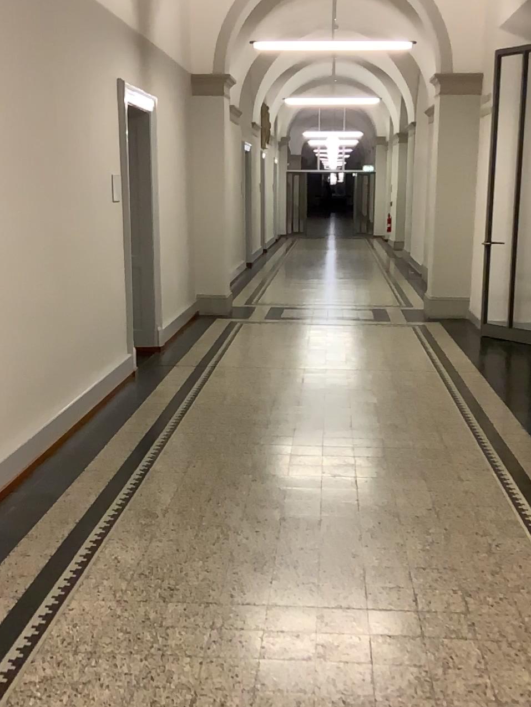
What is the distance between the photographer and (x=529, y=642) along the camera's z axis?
3.31 metres

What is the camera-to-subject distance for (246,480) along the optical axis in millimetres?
4991

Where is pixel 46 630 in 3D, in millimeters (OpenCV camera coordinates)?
(-824, 1046, 3382)

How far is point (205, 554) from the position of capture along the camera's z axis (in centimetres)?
408

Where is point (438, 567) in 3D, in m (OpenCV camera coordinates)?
(0.77, 0.96, 3.97)

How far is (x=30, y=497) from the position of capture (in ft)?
15.5

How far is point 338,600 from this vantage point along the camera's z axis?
12.0 feet

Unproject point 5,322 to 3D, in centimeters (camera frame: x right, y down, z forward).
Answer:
(-139, -17, 475)

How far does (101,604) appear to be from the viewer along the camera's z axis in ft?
11.8

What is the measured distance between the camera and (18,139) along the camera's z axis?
4.87 meters

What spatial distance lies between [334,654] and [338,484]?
1784 mm

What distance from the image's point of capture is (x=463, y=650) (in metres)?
3.25

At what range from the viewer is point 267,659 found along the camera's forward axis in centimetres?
319
